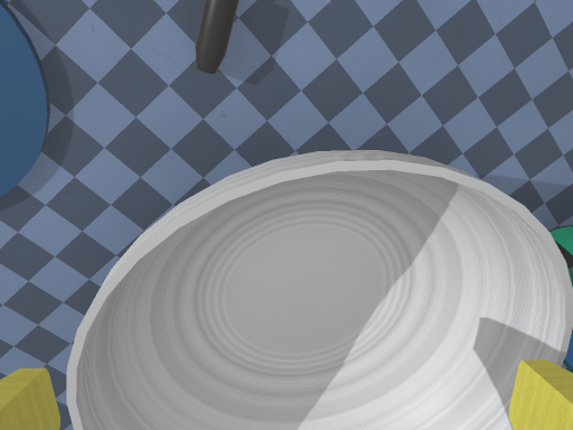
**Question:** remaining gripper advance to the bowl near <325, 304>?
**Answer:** 11.5 cm

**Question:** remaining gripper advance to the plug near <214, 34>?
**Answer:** 8.8 cm

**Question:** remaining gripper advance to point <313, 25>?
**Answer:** 10.4 cm

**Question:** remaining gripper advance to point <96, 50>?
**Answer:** 9.4 cm

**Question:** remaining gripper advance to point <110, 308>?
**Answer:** 6.3 cm

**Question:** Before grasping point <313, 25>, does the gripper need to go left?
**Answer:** nope

